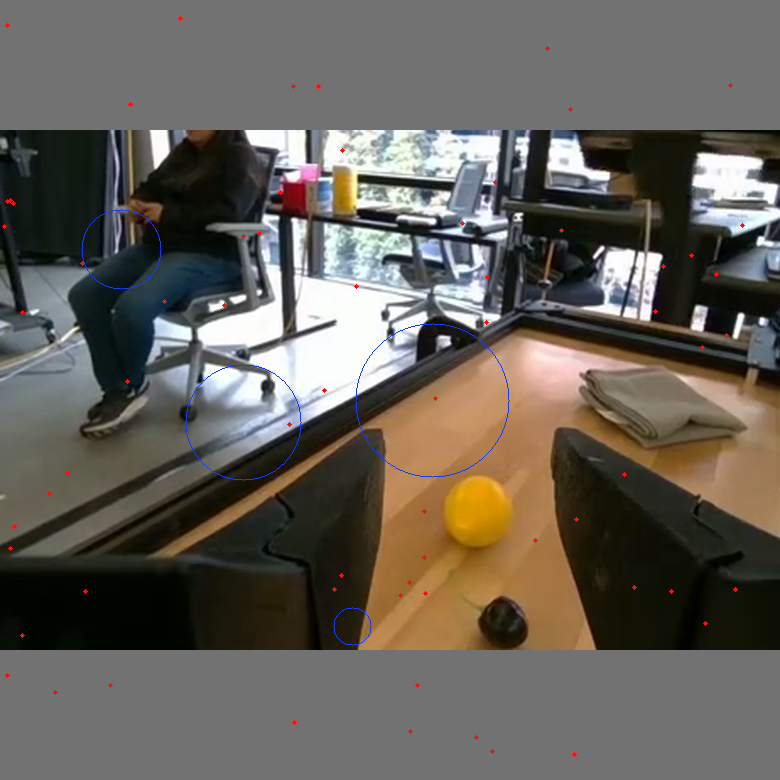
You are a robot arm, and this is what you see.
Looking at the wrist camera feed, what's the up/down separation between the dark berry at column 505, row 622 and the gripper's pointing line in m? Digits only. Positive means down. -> 0.169
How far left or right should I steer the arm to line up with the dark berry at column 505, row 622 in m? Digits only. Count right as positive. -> 0.033
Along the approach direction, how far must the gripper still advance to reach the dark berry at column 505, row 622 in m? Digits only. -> 0.123
